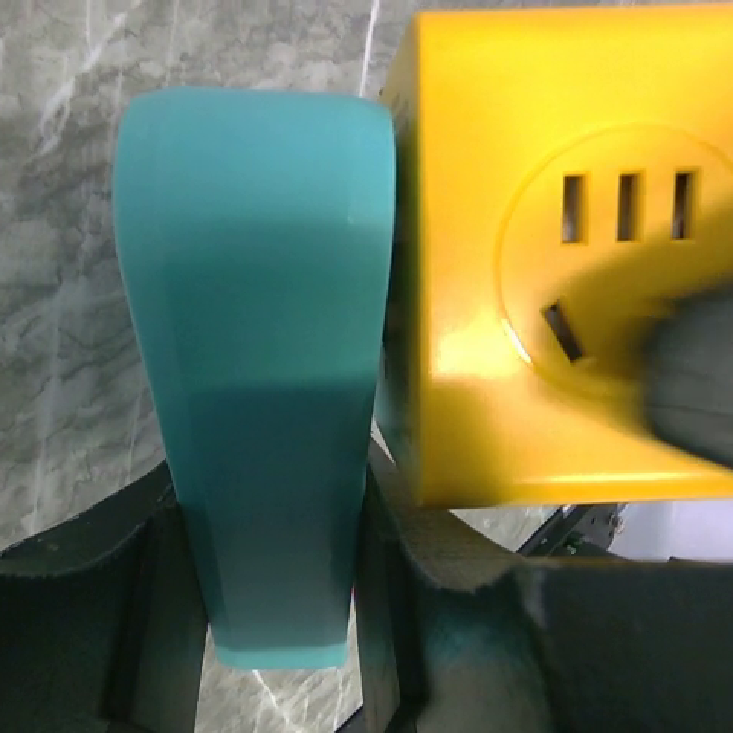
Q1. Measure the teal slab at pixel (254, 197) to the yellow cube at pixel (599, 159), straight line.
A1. I'd say 0.040 m.

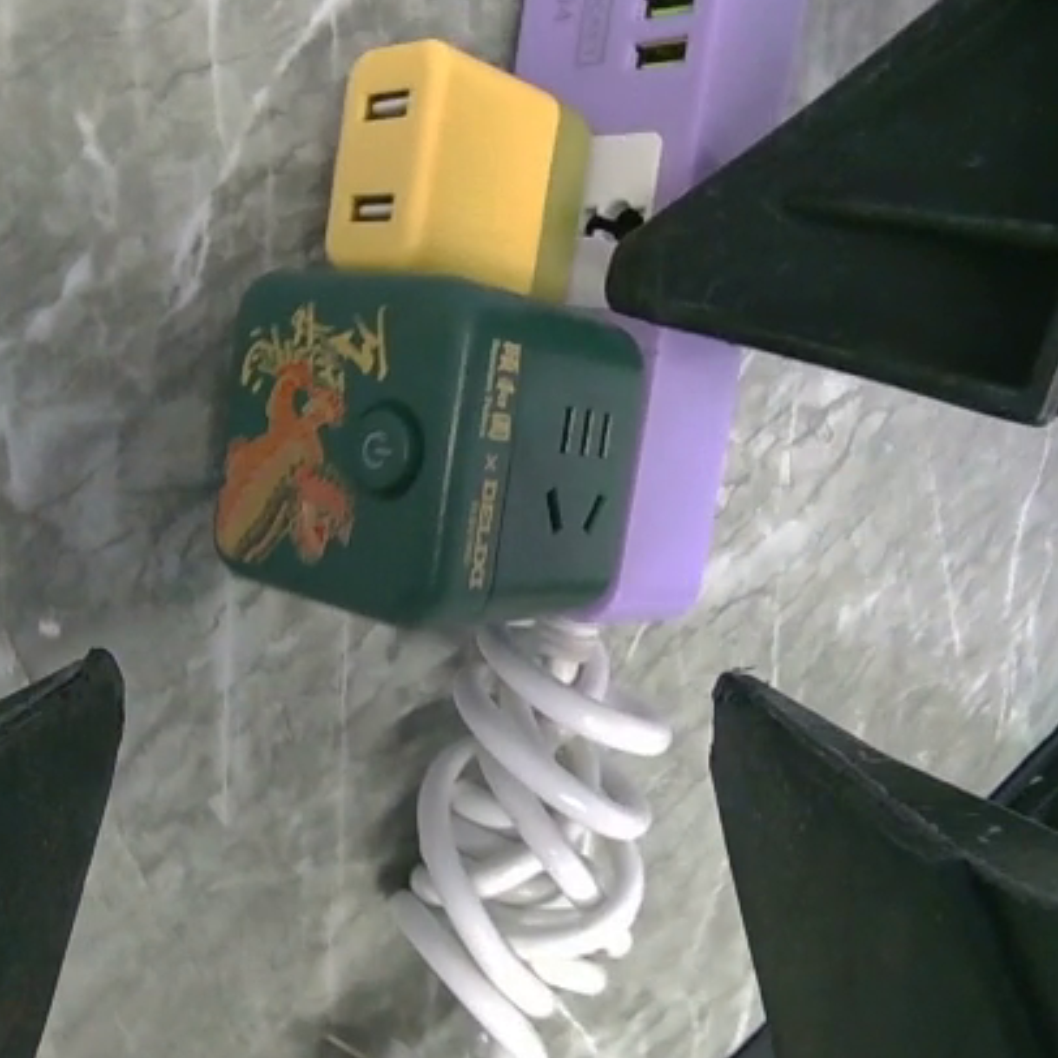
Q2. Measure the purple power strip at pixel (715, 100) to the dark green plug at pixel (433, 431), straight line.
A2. I'd say 0.090 m.

